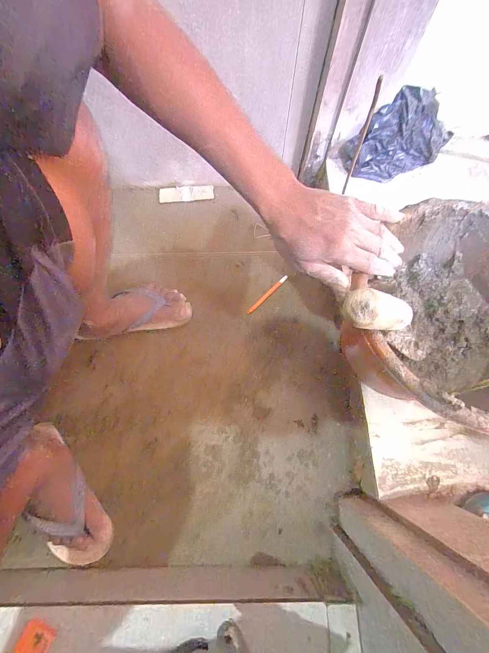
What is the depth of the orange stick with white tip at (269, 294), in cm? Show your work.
Endpoints: (247, 314), (287, 275)
True size ≈ 12.8 cm
Size in the image = sqrt((287 - 247)^2 + (314 - 275)^2) = 56 px
Focal length ≈ 270 px
Depth = focal length * true size / size in the image = 270 * 12.8 / 56 = 61.7 cm
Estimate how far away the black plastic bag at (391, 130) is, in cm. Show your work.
Endpoints: (353, 176), (438, 100)
True size ≈ 23.9 cm
Size in the image = sqrt((438 - 353)^2 + (176 - 100)^2) = 114 px
Depth = focal length * true size / size in the image = 270 * 23.9 / 114 = 56.6 cm
